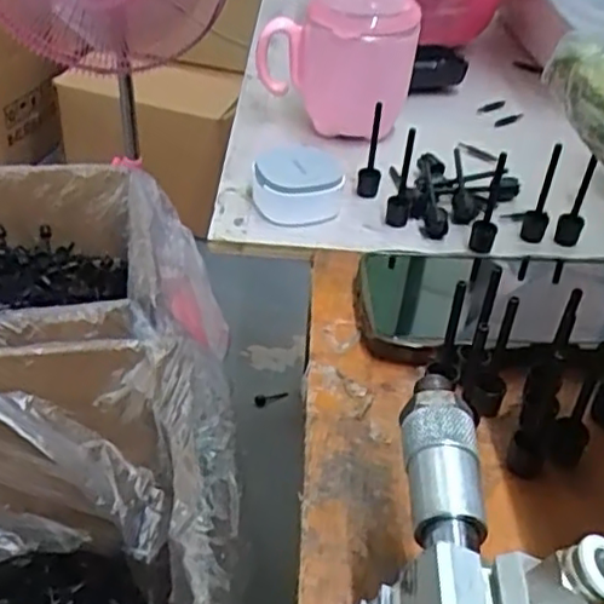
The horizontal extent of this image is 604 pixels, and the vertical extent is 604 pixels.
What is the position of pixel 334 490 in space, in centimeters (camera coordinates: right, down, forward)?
(1.3, 7.8, 31.3)

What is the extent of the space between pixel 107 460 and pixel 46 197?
0.432m

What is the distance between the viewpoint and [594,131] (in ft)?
0.939

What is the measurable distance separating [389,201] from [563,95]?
6.46 inches

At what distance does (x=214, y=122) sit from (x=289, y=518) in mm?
761

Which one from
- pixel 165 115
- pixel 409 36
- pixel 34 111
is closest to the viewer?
pixel 409 36

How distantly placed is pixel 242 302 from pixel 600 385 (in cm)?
116.5

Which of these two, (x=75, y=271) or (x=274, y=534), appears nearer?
(x=75, y=271)

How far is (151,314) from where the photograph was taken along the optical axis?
2.709ft

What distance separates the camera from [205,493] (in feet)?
2.020

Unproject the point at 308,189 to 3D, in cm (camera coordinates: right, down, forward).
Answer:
(0.4, -6.8, 45.8)

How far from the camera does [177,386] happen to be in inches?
28.48

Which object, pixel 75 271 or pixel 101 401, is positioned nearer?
pixel 101 401

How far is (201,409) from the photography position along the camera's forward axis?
682 mm

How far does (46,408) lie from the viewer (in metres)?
0.766

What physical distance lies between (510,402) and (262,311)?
112.3 cm

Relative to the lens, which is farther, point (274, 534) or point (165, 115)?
point (165, 115)

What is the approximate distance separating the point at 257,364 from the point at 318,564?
1109 millimetres

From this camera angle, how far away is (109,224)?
3.439 feet

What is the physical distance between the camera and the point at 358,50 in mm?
505

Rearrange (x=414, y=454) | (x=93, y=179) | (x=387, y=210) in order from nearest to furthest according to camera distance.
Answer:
1. (x=414, y=454)
2. (x=387, y=210)
3. (x=93, y=179)

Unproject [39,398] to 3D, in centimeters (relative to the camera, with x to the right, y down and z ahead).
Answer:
(-26.7, 9.8, 76.2)

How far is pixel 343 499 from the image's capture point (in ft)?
1.020
